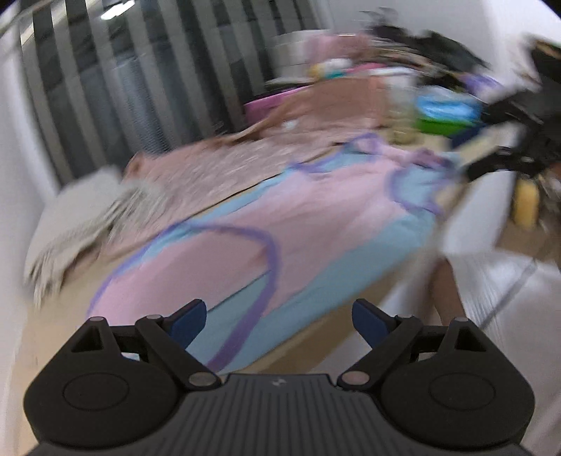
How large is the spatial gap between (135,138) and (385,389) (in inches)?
37.20

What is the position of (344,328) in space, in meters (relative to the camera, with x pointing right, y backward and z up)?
(0.046, -0.179, -0.065)

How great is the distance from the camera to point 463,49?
1.821 feet

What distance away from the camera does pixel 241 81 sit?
886mm

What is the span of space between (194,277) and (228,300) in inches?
2.46

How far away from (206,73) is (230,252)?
86.5 cm

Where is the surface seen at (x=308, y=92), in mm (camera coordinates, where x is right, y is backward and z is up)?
(80, -664, 414)

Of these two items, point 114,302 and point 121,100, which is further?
point 121,100

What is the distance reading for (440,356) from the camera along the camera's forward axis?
0.203ft

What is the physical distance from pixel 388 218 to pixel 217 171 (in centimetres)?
44.6

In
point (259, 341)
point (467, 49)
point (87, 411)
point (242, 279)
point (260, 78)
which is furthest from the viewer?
point (260, 78)

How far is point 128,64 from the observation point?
25.42 inches

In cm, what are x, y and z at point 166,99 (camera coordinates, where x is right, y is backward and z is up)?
(-39.9, -76.8, 48.6)

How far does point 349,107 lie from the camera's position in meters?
0.58

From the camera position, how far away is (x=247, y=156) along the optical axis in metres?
0.63

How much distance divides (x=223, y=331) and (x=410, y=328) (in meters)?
0.14

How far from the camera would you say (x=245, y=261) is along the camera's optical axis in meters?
0.25

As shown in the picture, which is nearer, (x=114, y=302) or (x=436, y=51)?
(x=114, y=302)

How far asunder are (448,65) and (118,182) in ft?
3.35

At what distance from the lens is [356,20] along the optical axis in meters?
0.90

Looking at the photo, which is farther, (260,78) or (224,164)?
(260,78)

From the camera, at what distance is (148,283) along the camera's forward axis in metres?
0.27

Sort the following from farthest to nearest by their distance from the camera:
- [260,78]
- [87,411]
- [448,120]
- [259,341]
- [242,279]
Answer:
[260,78] → [448,120] → [242,279] → [259,341] → [87,411]
